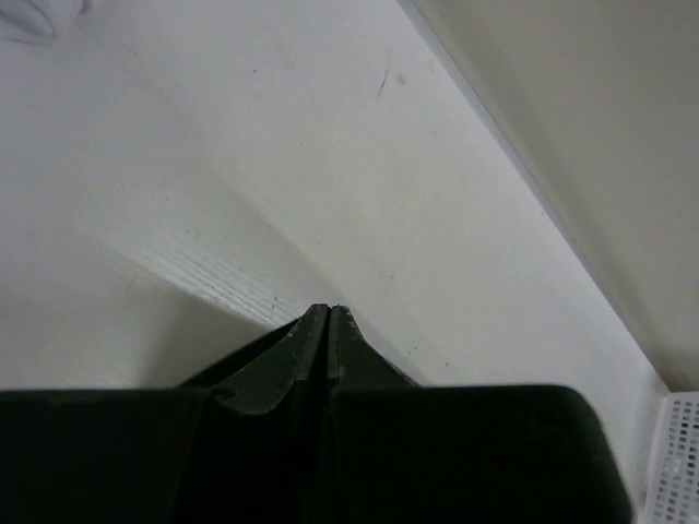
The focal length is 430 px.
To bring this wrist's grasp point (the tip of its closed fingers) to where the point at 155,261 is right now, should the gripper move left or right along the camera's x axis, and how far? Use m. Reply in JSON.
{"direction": "left", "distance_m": 0.087}

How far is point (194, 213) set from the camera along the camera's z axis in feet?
0.724

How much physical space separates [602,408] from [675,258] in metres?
0.194

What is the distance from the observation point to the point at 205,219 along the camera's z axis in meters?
0.224

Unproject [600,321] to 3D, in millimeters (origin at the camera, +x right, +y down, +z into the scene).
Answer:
(309, 64, 505)

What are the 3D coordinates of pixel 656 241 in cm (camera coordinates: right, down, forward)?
(32.9, -2.7, 43.9)

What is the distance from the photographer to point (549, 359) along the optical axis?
0.433 m

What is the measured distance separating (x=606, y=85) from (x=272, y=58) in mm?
259

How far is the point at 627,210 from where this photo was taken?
0.422 metres

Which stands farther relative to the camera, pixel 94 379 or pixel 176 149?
pixel 176 149

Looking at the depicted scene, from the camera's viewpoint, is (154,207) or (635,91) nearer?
(154,207)

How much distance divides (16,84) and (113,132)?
0.126 ft

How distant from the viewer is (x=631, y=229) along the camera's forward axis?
44.1 centimetres

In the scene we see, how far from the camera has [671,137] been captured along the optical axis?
337 millimetres

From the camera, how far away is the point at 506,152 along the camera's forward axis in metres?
0.388

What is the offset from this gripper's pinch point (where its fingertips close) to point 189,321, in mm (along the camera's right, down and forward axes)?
(-73, 11, 69)

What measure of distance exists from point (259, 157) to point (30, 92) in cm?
10.7

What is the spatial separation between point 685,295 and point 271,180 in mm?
510

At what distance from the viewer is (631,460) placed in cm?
55.9

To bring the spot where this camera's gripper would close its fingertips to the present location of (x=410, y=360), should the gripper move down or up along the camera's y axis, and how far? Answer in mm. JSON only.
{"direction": "down", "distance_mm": 52}

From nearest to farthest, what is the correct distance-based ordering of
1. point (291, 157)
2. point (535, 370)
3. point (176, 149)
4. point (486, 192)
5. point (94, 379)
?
point (94, 379) < point (176, 149) < point (291, 157) < point (486, 192) < point (535, 370)

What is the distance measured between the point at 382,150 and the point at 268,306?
5.39 inches

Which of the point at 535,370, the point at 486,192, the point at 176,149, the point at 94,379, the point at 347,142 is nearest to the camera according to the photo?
the point at 94,379

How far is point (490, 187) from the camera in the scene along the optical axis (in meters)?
0.374

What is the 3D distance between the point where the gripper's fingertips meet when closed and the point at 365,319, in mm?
141

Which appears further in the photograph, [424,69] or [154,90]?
[424,69]

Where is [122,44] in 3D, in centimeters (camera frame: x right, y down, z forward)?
(-10.4, -10.7, 20.0)
